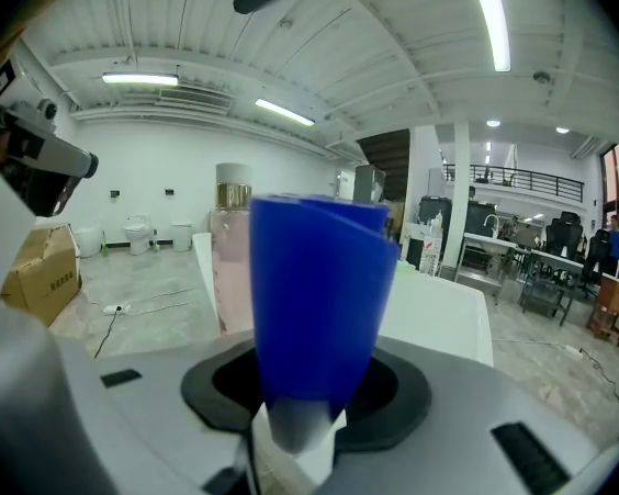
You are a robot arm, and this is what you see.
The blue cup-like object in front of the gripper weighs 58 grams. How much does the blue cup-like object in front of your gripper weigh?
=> 58 grams
closer one? point 178,186 / the pink bottle at pixel 229,261
=> the pink bottle at pixel 229,261
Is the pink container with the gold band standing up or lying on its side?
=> Standing upright
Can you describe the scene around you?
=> A blue, cup-like object is right in front of my gripper, with a pink container with a gold band just behind it near a white surface. Beyond them is a large white room with strip lights on the ceiling, a cardboard box and toilet on the left, and desks with dark office chairs on the right. A railed upper level is visible in the background on the right.
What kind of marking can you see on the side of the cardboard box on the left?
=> Lettering
